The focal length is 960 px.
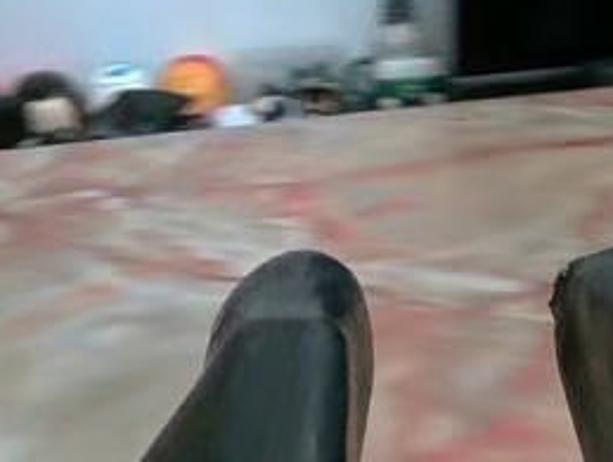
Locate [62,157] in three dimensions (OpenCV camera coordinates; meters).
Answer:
(-0.217, -0.064, 0.868)

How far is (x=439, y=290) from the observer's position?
1.642 ft

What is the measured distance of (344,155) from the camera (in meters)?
0.805

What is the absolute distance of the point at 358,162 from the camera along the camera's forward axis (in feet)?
2.555

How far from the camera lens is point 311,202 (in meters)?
0.673

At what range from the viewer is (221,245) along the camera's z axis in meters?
0.584

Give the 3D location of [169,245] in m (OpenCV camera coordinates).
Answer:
(-0.084, 0.009, 0.592)

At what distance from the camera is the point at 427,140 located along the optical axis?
0.821 meters

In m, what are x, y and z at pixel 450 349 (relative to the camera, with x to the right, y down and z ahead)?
(0.068, 0.056, 0.443)

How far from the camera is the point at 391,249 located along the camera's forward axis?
557 millimetres

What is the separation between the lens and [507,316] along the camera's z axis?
470mm

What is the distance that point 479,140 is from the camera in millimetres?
808
